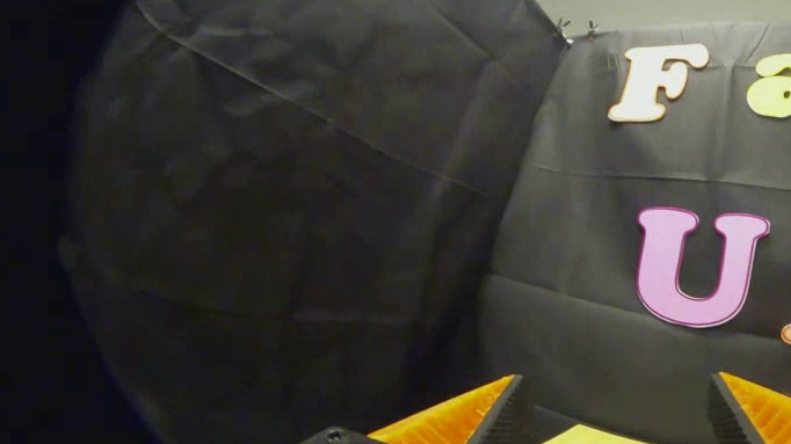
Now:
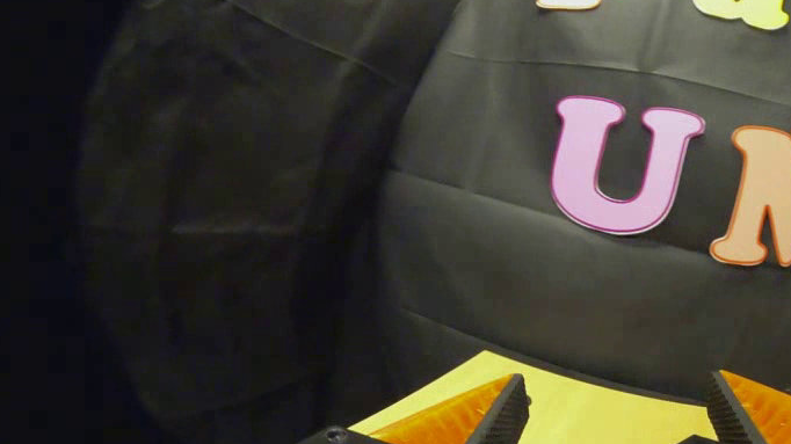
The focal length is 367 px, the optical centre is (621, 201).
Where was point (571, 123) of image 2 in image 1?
[651, 233]
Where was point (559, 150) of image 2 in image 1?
[642, 257]
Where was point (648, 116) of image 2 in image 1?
[720, 222]
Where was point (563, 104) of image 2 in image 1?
[643, 216]
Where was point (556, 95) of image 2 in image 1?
[635, 207]
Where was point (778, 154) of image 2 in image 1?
out of view
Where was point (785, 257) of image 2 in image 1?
out of view
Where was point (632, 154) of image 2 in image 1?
[707, 257]
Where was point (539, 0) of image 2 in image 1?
[610, 113]
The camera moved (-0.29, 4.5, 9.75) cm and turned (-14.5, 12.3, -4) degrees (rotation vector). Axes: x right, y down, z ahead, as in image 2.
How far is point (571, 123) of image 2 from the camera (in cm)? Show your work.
In image 1: (651, 233)
Lens distortion: too large to triangulate
Depth by eye ≈ 75.1 cm
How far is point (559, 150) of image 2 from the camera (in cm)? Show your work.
In image 1: (642, 257)
Lens distortion: too large to triangulate
Depth by eye ≈ 74.8 cm
